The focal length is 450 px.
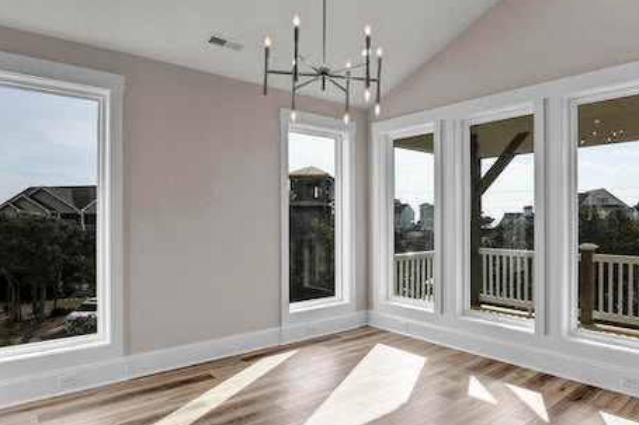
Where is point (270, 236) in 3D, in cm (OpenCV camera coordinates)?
(-50, 25, 477)

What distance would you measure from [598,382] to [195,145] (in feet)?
13.0

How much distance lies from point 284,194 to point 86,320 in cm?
212

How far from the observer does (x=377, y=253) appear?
547 cm

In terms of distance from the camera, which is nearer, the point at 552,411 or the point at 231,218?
the point at 552,411

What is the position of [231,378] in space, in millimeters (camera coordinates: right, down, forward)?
(-728, 1386, 3838)

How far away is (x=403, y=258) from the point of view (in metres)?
5.38

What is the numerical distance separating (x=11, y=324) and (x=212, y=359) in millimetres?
1589

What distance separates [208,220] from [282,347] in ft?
4.93

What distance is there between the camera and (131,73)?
3.97 m

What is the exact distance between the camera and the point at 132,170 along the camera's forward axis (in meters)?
3.95

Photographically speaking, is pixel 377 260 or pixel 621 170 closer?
pixel 621 170

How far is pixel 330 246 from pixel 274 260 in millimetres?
881

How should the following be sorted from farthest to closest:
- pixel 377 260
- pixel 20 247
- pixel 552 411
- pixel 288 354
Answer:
pixel 377 260 > pixel 288 354 > pixel 20 247 > pixel 552 411

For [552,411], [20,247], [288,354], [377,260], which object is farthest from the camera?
[377,260]

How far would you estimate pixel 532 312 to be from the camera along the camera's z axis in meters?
4.11

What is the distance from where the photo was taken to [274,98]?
4.80 metres

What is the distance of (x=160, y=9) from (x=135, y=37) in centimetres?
40

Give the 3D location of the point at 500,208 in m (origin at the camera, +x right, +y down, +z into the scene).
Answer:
(1.80, -0.04, 4.34)

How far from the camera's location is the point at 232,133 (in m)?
4.51

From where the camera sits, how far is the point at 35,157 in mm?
3697

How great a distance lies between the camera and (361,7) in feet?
12.8

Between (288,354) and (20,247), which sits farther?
(288,354)
